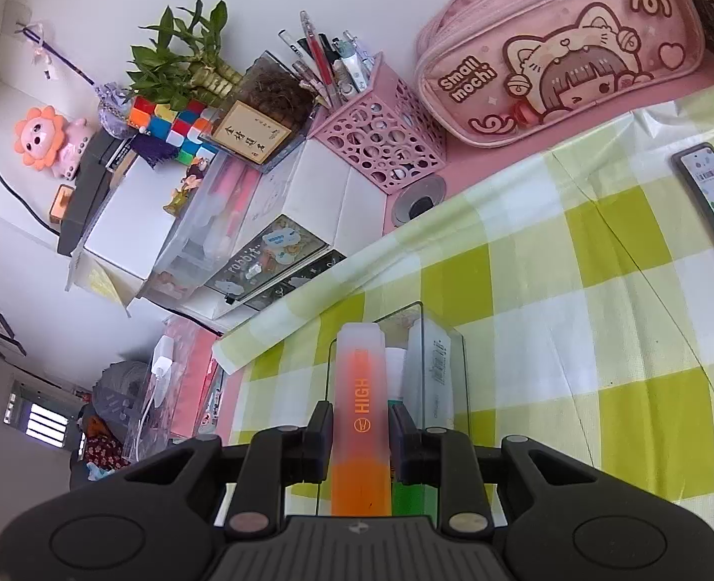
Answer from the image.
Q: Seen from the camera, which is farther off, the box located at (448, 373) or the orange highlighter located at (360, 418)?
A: It's the box.
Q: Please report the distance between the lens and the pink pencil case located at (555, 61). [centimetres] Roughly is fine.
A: That's 18 centimetres.
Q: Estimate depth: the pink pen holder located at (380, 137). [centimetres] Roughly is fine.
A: 30 centimetres.
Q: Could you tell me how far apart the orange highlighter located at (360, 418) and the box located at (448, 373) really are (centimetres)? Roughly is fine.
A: Best guess: 7 centimetres.
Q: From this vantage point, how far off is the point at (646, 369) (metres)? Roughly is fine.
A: About 0.13 metres from the camera.
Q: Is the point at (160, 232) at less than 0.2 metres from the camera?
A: No.
